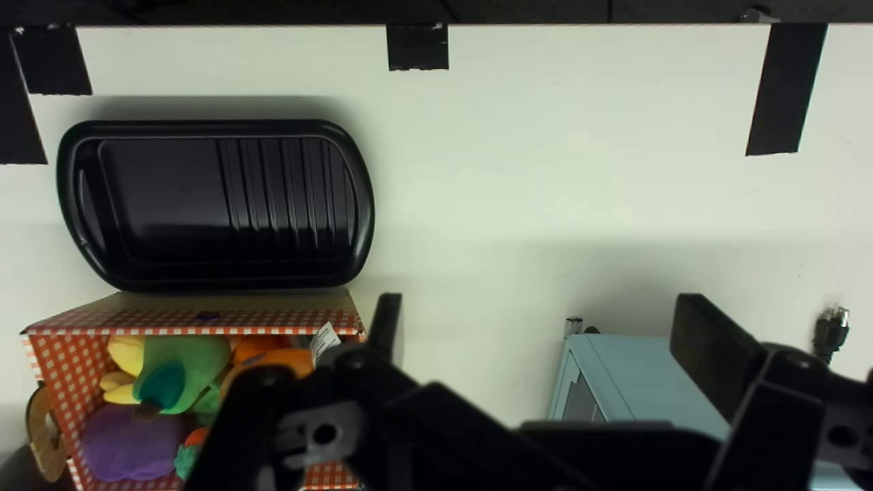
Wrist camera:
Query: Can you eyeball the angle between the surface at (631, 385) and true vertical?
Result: 5°.
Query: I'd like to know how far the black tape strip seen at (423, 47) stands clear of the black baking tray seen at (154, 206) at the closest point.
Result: 6.3 centimetres.
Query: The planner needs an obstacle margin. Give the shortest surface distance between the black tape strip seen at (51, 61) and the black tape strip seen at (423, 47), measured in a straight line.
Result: 24.1 centimetres.
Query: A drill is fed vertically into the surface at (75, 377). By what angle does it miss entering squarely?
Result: 77°.
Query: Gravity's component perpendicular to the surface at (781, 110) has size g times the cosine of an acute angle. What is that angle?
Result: 1°.
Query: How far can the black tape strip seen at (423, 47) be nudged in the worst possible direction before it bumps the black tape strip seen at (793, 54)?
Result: 27.4 centimetres.
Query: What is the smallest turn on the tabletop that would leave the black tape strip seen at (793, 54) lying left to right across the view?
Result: 87°.
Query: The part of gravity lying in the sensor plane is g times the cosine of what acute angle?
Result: 65°.
